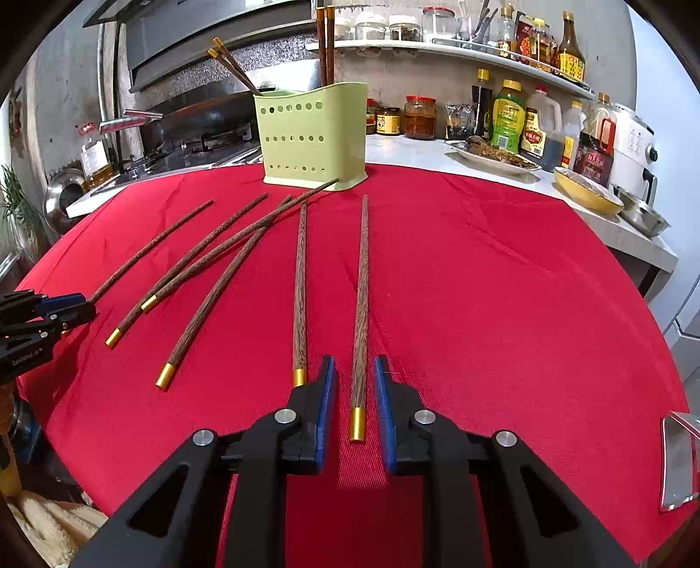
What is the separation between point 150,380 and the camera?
12.4 centimetres

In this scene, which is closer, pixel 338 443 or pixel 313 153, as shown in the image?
pixel 338 443

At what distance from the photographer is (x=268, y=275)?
0.633ft

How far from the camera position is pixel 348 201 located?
286 mm

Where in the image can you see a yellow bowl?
[586, 194]

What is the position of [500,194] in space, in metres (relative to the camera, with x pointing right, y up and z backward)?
(0.213, 0.150, -0.327)

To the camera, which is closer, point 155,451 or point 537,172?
point 155,451

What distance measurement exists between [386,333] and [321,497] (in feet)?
0.312

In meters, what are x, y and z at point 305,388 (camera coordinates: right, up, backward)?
(-0.017, -0.032, -0.092)

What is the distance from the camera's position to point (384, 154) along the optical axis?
490 mm

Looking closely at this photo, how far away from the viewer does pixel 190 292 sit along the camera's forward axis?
0.591 feet

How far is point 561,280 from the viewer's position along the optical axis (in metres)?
0.189

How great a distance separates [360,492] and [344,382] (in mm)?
56

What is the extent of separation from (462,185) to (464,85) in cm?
53.9

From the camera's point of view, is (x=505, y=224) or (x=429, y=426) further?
(x=505, y=224)

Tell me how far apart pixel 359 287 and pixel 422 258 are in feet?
0.206

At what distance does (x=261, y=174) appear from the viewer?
38.6 cm

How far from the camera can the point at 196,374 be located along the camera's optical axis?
0.427 feet
